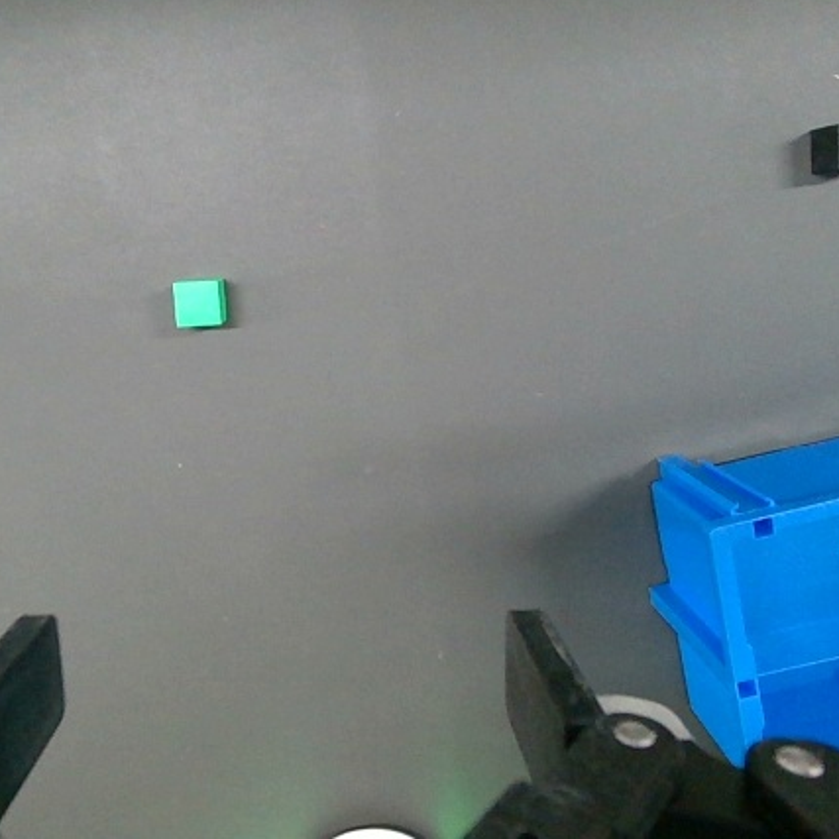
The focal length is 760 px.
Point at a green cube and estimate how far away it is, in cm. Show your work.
Pixel: (199, 297)
Edge pixels: (173, 303), (226, 303)
Apparent span = 226 - 173 = 53 px
Actual span ≈ 4.2 cm
Depth = focal length · actual span / apparent span = 760 · 4.2 / 53 = 60.2 cm
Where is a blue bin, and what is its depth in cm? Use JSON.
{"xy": [806, 598], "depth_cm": 66.3}
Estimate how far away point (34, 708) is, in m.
0.139
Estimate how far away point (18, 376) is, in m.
0.637
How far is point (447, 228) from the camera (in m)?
0.616
